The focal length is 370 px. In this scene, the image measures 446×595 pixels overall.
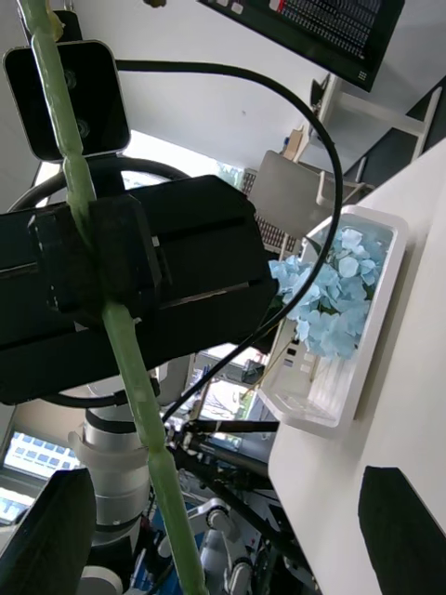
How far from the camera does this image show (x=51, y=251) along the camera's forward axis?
70mm

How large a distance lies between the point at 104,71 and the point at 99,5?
369.0 centimetres

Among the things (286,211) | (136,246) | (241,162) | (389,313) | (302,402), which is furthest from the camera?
(241,162)

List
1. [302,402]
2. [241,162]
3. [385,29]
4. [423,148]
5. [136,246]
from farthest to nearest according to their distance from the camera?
[241,162]
[423,148]
[385,29]
[302,402]
[136,246]

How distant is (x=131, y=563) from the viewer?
0.341m

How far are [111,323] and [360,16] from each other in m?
1.259

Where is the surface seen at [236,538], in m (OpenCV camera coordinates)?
(0.120, 1.578, 2.378)

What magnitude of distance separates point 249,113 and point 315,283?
3322 mm

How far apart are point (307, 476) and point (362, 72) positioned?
1.016 metres

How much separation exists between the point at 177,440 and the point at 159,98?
3.616 meters

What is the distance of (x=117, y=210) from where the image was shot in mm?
73

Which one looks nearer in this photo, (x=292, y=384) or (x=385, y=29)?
(x=292, y=384)

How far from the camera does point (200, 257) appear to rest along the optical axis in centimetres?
13.9

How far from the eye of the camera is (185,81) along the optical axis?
333.8 centimetres

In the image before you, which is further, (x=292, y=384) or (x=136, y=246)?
(x=292, y=384)

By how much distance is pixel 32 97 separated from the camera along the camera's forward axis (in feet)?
0.463

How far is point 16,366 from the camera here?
122mm

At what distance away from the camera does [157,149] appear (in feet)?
15.273

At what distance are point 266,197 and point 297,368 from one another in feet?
4.507

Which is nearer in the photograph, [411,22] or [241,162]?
[411,22]

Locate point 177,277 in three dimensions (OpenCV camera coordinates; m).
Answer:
(-0.015, -0.008, 0.137)

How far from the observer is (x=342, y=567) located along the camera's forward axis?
484 mm

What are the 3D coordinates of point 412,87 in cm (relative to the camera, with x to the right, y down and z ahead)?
(136.7, -148.9, 254.6)
